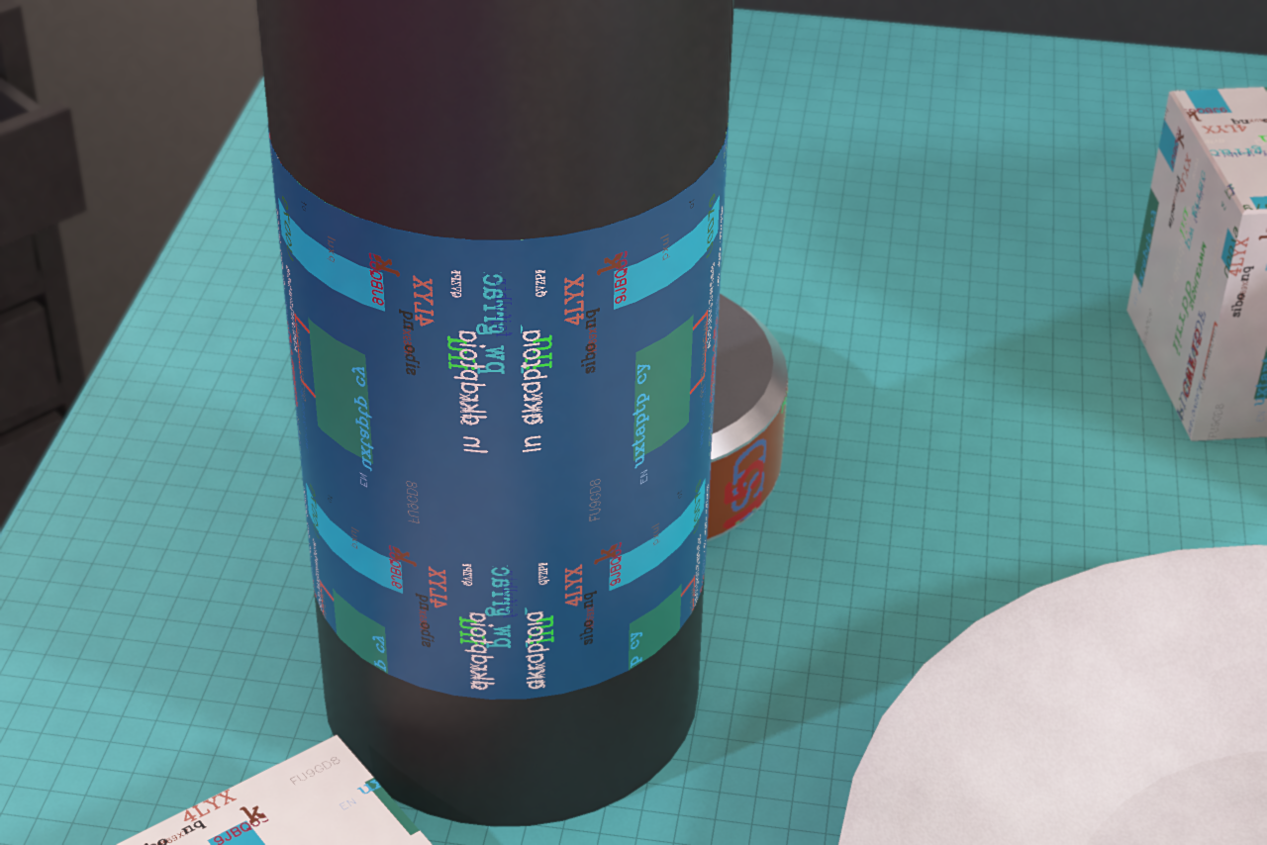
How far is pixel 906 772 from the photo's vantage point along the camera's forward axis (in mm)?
471

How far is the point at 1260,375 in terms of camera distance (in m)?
0.583

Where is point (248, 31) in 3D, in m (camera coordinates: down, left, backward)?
(-0.408, 0.401, -2.289)

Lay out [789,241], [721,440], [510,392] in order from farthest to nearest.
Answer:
[789,241]
[721,440]
[510,392]

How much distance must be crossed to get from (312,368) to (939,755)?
162 mm

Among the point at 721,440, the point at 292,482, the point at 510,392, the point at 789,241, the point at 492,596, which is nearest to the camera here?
the point at 510,392

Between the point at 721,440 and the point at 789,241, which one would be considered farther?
the point at 789,241

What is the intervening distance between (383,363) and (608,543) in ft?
0.203

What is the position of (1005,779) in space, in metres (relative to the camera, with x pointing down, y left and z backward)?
(0.078, -0.082, -0.482)

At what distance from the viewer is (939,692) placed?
48.8cm

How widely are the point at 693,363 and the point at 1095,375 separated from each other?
22.0 cm

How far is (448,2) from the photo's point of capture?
1.179 feet

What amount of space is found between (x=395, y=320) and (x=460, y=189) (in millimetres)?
33

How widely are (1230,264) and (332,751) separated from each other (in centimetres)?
25.8

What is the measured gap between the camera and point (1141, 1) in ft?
2.493

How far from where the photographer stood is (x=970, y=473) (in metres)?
0.583

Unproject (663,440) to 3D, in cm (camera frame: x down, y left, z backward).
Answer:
(0.4, -0.6, -43.5)

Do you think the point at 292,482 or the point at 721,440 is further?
the point at 292,482

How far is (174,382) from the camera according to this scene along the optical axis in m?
0.608

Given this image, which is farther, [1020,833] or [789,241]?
[789,241]

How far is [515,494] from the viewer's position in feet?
1.393

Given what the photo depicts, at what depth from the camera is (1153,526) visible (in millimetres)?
568

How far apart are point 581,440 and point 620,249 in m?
0.042
